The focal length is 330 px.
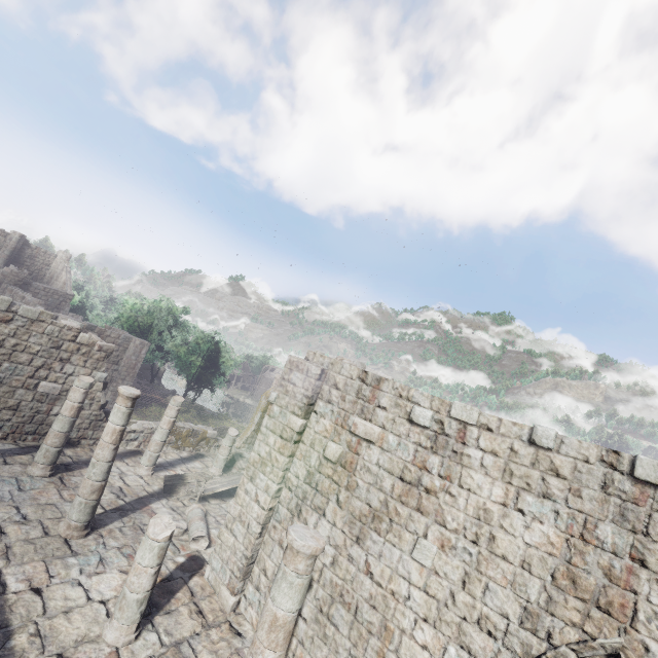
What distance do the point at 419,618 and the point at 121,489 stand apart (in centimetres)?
1077

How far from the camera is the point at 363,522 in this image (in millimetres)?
7383

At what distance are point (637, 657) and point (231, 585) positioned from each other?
8.05m

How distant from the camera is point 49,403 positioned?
12820 mm

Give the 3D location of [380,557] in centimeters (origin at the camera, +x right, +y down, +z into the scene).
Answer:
(110, 484, 696)

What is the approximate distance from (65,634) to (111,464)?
12.0ft

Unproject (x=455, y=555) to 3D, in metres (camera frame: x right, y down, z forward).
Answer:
(2.43, 4.33, 6.29)

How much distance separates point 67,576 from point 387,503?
7.44 metres

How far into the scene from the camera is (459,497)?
259 inches

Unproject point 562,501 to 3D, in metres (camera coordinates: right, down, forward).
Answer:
(4.05, 2.99, 5.70)

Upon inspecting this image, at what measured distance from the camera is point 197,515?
1125 centimetres

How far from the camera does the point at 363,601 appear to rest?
686 cm

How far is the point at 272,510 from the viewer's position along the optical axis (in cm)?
870

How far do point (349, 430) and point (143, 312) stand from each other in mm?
34391

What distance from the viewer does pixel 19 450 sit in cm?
1173

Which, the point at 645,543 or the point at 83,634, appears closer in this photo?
the point at 645,543

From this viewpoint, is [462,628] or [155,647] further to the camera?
[155,647]

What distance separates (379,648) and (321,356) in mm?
6355

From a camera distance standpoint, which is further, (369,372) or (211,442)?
(211,442)

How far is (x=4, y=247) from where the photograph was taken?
40.1 meters

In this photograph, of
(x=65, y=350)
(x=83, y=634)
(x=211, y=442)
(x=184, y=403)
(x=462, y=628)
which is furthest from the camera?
(x=184, y=403)

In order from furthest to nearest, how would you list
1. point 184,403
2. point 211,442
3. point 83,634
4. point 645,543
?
point 184,403 > point 211,442 > point 83,634 > point 645,543

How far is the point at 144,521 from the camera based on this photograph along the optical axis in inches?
412
